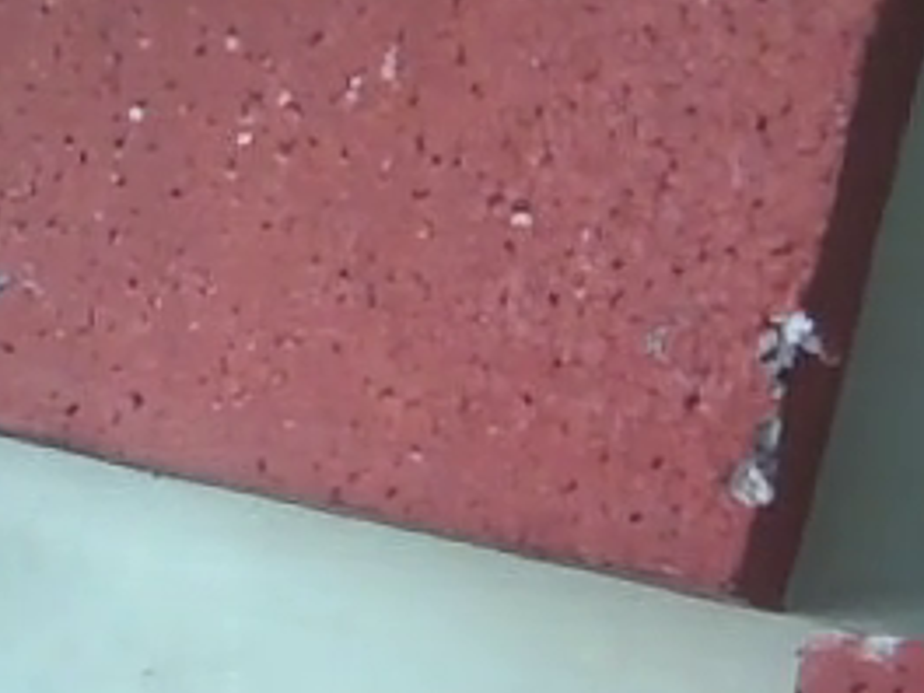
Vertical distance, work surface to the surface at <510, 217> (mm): 48
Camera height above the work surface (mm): 270
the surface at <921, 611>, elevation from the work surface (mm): 0
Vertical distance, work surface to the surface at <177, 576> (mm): 0
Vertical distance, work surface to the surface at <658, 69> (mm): 47
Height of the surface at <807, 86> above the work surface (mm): 47
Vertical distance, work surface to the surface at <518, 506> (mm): 48
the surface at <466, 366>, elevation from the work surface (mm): 48
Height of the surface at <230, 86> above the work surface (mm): 48
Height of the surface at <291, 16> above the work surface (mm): 48
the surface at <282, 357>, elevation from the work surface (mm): 48
